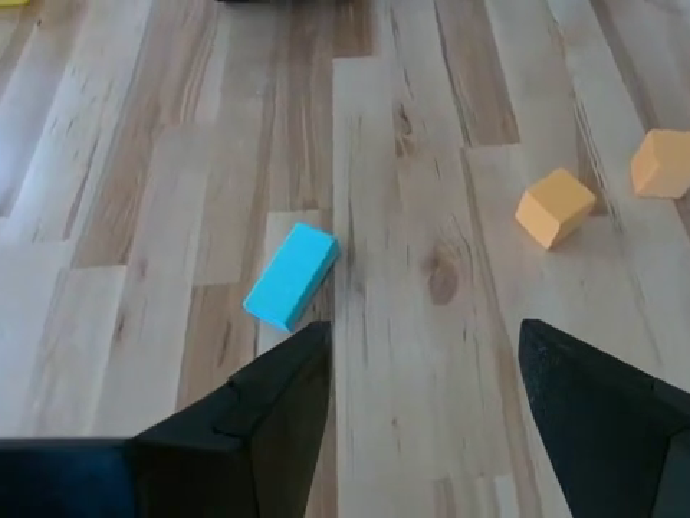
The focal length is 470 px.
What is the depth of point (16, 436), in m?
0.247
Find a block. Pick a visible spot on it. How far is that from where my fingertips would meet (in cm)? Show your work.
Where the fingertips would meet: at (433, 344), depth: about 11.0 cm
Block: at (276, 301), depth: about 26.1 cm
Forward = object depth - fingertip depth = 26.1 - 11.0 = 15.1 cm
Right of the fingertips: about -7.4 cm
Down from the fingertips: about 0.2 cm
Straight-line distance = sqrt(forward^2 + right^2 + down^2) = sqrt(15.1^2 + (-7.4)^2 + 0.2^2) = 16.8 cm
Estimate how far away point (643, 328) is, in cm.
26.0
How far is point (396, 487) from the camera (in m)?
0.229
